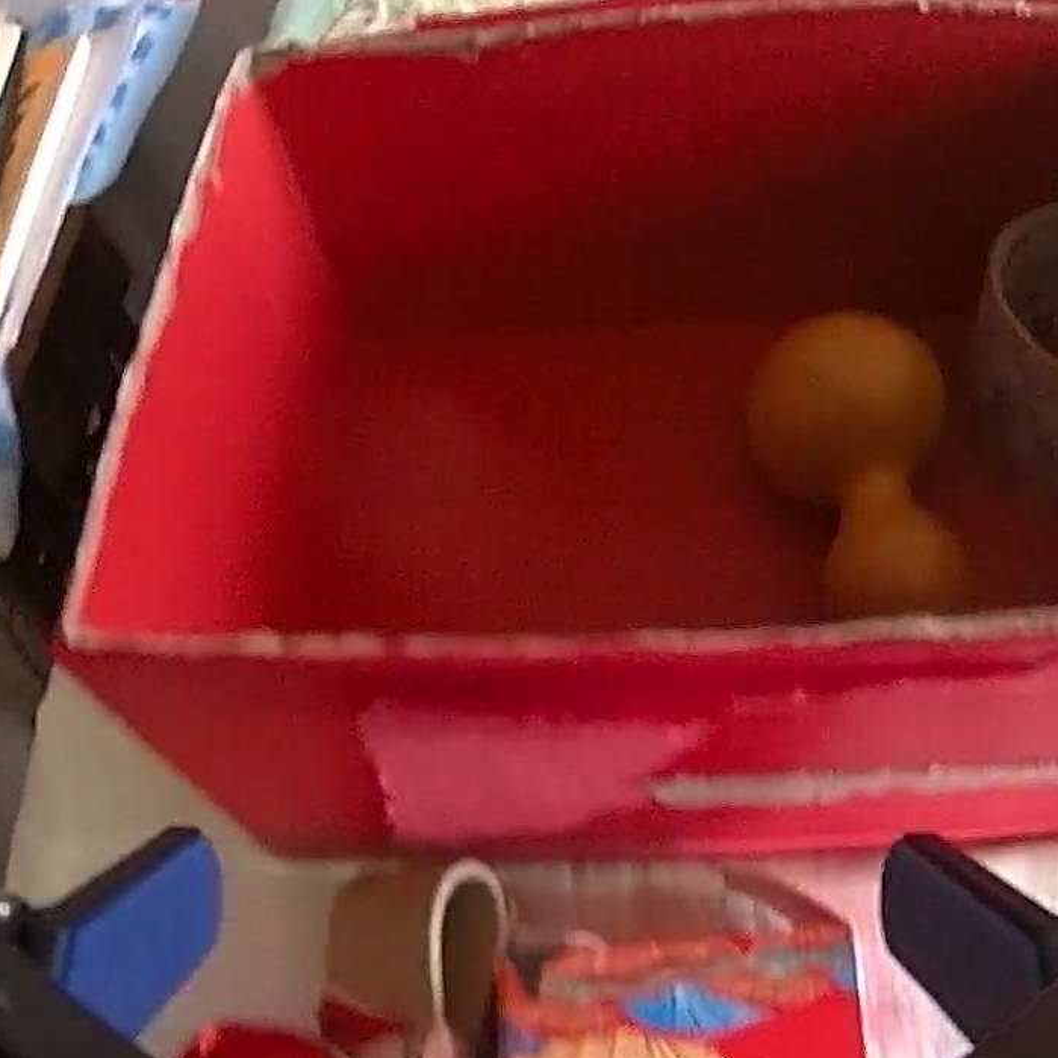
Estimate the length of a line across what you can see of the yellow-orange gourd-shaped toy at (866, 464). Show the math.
Physical span: about 4.6 cm
Endpoints: (763, 476), (924, 458)
Span in pixels = sqrt((924 - 763)^2 + (476 - 458)^2) = 162 px
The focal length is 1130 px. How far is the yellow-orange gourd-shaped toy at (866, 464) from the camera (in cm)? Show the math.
Distance from the camera = focal length * physical span / span in pixels = 1130 * 4.6 / 162 = 32.1 cm
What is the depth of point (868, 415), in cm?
29.5
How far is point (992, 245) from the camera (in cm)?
34.1
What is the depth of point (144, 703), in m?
0.21
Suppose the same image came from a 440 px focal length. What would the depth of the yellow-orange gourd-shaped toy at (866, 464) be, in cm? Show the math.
Distance from the camera = focal length * physical span / span in pixels = 440 * 4.6 / 162 = 12.5 cm
